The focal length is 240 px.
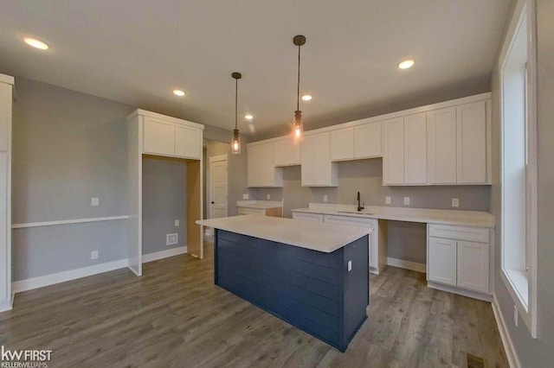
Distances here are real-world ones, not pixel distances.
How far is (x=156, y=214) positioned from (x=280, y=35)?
3630 millimetres

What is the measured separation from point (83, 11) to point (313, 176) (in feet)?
12.2

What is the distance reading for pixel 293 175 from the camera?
530 cm

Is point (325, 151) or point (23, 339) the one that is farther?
point (325, 151)

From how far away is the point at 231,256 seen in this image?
9.87 feet

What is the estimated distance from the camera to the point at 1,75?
2.43 meters

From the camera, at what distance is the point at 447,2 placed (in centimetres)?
177

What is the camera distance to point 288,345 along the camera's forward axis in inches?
78.4

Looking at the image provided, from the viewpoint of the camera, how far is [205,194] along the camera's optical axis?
659 cm

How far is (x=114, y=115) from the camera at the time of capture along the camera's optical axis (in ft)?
12.3

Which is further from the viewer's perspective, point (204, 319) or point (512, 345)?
point (204, 319)

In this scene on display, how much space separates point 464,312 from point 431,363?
1.07 m

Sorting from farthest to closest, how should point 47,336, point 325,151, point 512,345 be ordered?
point 325,151 > point 47,336 > point 512,345

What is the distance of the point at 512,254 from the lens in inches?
80.4

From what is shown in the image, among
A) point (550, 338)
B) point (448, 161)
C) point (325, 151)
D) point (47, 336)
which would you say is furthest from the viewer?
point (325, 151)

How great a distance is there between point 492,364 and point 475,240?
1.35 m

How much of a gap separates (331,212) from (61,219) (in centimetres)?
399

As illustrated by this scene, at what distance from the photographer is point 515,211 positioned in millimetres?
2031

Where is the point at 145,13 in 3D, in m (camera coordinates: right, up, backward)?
(-1.05, 1.37, -1.90)

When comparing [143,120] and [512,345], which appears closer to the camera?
[512,345]

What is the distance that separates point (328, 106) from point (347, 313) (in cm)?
315

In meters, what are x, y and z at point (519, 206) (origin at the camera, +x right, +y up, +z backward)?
(2.06, -0.19, -2.01)

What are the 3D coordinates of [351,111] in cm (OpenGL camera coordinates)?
(133, 130, -425)
